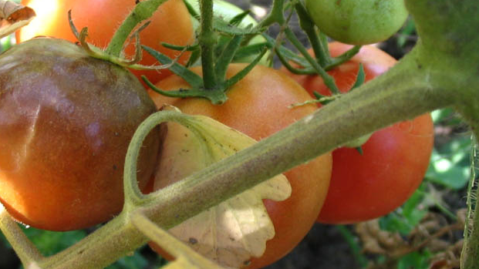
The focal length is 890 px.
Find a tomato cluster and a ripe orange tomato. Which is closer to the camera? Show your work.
Tomato cluster: at (102, 105), depth ≈ 26.3 cm
Ripe orange tomato: at (261, 122), depth ≈ 29.3 cm
Compare the depths: 26.3 < 29.3
Closer: tomato cluster
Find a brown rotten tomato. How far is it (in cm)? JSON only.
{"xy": [55, 132], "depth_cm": 26.0}
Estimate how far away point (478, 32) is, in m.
0.203
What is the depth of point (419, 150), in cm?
33.6
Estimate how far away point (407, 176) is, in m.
0.335
